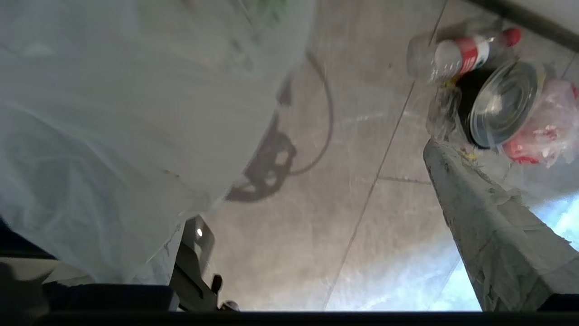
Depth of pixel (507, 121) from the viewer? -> 581 mm
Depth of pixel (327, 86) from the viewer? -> 507 mm
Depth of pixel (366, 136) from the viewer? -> 582 mm
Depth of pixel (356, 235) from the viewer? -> 708 mm
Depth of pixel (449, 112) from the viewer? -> 588 mm
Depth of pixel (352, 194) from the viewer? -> 651 mm
